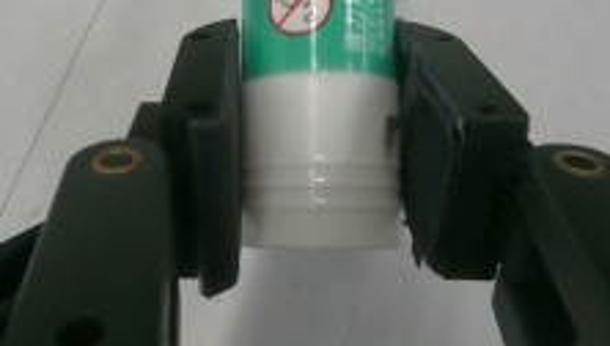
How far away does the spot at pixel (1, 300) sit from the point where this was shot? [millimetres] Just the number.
68
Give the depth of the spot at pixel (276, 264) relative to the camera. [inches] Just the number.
6.0
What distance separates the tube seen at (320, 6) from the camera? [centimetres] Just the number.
8.5
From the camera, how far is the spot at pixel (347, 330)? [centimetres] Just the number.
15.1
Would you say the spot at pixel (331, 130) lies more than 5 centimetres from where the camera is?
yes
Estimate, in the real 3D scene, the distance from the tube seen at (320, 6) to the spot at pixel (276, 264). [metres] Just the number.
0.083
